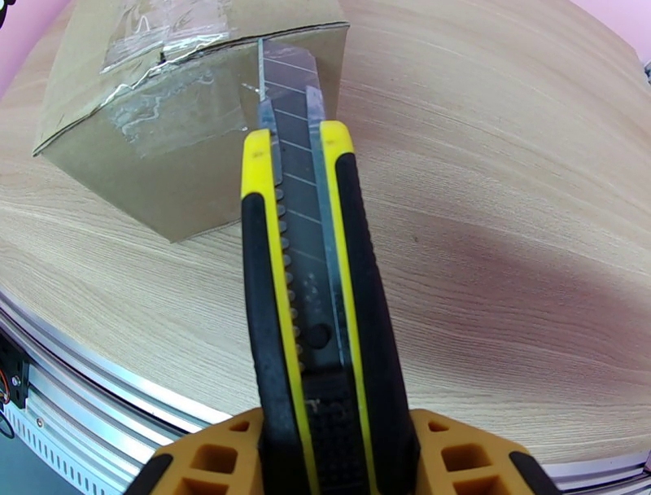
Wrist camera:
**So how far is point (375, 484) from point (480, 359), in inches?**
About 8.0 in, straight-line.

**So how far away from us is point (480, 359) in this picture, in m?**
I'd say 0.236 m.

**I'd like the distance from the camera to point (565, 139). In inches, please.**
It's 10.9 in away.

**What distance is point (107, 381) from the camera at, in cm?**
It's 22.5 cm away.

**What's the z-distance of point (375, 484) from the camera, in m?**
Close to 0.063 m.

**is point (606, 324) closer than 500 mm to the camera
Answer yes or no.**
yes

